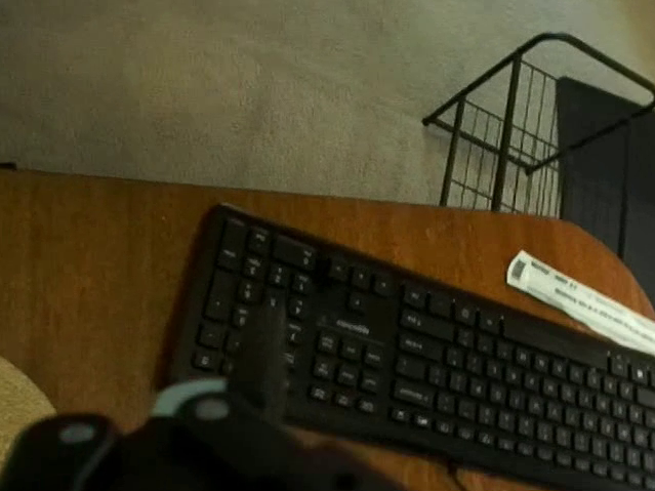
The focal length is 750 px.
In this image, the depth of pixel (x=125, y=122) is roughly 4.4 feet.
The 3D distance between pixel (x=192, y=103) and pixel (x=311, y=33) comes to 1.1 feet.
The distance from the camera to pixel (x=453, y=385) is 1.9 feet.
